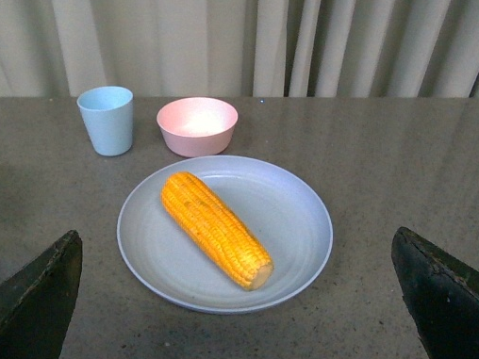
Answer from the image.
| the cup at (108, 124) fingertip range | 43.8 cm |
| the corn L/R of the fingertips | Left |
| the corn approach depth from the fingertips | 22.7 cm |
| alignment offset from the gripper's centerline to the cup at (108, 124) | 14.0 cm left, 15.1 cm down |
